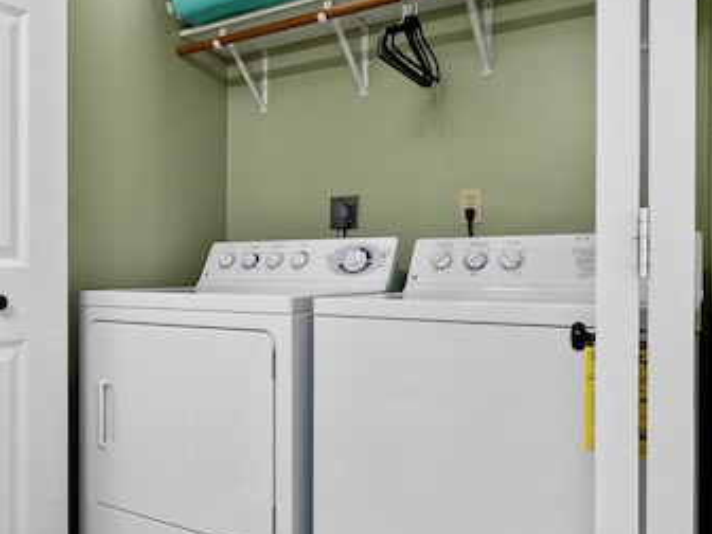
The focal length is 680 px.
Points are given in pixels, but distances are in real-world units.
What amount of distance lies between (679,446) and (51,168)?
1.53m

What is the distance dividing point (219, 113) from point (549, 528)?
1.94 meters

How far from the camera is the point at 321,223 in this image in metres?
2.54

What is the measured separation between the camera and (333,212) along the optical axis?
2476 millimetres

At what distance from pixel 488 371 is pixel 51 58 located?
1.36 m

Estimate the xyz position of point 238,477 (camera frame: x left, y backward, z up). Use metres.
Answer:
(0.30, -1.68, -0.52)

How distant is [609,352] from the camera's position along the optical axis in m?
1.02

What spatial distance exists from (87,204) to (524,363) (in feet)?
4.63

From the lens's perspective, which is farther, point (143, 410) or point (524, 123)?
point (524, 123)

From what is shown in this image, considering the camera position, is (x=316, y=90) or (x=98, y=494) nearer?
(x=98, y=494)

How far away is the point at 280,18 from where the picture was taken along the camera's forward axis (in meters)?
2.29

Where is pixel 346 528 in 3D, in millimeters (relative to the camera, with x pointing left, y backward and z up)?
(32, -1577, -589)

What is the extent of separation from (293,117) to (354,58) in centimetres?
32

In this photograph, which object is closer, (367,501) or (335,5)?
(367,501)

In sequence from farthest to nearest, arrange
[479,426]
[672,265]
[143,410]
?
[143,410]
[479,426]
[672,265]

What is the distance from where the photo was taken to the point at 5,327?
1606mm

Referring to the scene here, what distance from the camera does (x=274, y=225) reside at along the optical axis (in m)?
2.63

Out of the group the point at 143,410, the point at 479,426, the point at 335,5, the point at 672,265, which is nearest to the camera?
the point at 672,265

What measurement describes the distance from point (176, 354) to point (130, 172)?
0.80 metres

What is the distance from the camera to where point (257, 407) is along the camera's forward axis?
5.44 ft

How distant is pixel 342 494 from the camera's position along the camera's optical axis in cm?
158

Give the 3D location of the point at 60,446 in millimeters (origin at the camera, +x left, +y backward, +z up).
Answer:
(816, -1776, -496)

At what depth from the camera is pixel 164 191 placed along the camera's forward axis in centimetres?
240
